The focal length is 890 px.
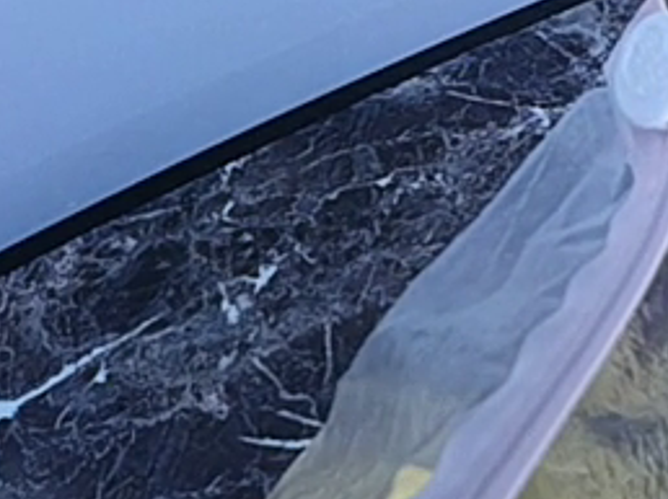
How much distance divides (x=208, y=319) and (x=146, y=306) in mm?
36

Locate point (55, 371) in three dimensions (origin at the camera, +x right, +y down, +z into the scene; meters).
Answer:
(-0.148, 0.065, 0.455)

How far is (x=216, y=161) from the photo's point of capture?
0.548 meters

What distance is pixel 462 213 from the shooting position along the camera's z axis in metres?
0.512

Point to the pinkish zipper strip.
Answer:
[508, 420]

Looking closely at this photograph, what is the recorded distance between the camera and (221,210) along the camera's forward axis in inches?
20.47

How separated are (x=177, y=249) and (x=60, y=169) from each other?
9.0 centimetres

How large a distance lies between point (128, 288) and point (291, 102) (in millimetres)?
178

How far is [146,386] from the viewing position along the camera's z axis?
44.9cm

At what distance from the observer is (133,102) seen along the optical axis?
51.5 cm

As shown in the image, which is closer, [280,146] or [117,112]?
[117,112]

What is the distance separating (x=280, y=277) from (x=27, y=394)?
0.152 meters

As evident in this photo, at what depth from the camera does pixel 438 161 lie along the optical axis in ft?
1.763

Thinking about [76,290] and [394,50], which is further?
[394,50]

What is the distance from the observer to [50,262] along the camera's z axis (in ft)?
1.644

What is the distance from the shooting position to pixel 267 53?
1.797 ft

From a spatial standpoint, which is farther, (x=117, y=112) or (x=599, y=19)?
(x=599, y=19)

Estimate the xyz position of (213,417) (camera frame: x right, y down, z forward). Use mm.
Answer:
(-60, 84, 436)
